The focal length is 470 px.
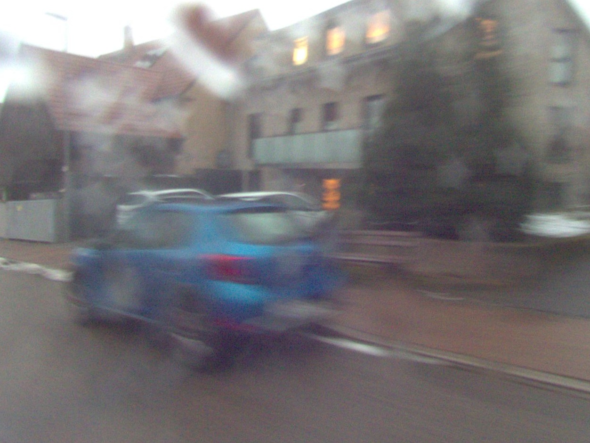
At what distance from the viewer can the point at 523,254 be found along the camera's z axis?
22.8ft

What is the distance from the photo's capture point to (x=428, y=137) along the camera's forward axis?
7814 millimetres

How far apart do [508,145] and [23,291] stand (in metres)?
9.04

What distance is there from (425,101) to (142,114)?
638 inches

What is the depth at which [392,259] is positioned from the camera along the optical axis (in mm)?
7762

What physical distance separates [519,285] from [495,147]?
2.07 m

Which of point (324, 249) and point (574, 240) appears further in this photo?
point (574, 240)

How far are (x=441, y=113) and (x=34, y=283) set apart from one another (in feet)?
28.8

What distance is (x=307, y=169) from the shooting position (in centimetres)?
1678

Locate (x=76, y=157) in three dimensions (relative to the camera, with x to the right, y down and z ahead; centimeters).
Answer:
(-851, -246, 1878)

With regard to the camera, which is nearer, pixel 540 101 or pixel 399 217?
pixel 540 101

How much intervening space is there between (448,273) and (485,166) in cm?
189

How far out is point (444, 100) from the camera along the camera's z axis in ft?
28.1

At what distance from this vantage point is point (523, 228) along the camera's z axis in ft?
23.6

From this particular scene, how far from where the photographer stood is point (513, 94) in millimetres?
7258

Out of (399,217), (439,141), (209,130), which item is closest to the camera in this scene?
(439,141)

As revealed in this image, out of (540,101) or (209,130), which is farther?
(209,130)

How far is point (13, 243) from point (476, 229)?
2153 centimetres

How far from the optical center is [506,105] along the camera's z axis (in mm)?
7271

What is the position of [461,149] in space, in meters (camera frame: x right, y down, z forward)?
(2.62, -1.10, 7.21)

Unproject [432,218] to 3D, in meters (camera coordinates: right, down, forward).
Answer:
(2.33, -0.04, 7.86)

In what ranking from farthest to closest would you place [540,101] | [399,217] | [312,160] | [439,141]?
1. [312,160]
2. [399,217]
3. [439,141]
4. [540,101]

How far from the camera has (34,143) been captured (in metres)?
20.1
